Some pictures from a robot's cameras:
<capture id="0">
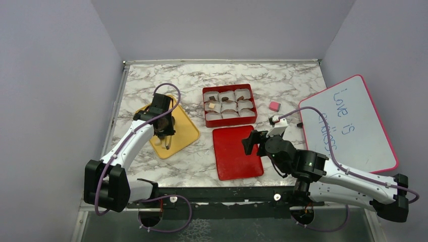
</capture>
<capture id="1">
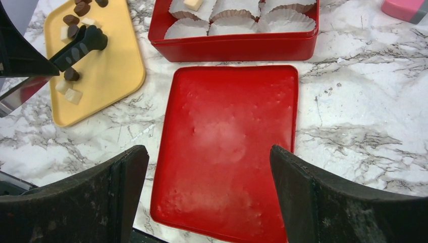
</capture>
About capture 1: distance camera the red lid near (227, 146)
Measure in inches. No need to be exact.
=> 13
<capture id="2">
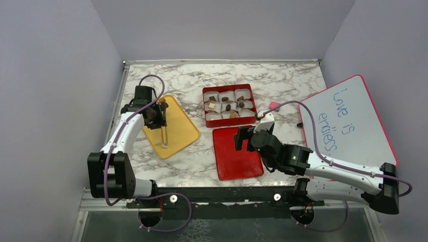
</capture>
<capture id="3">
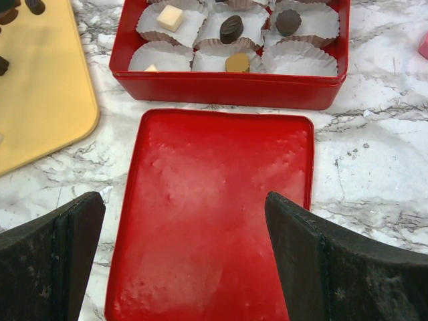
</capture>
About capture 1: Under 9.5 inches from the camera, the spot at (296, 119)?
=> Nope.
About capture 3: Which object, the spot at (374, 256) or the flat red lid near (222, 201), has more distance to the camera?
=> flat red lid near (222, 201)
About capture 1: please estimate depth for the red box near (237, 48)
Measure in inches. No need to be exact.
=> 12
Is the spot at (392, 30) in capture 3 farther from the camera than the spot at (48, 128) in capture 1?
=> Nope.
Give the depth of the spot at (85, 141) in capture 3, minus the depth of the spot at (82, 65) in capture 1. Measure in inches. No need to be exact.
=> -4
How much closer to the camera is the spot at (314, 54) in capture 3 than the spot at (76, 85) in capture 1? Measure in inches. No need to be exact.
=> 5
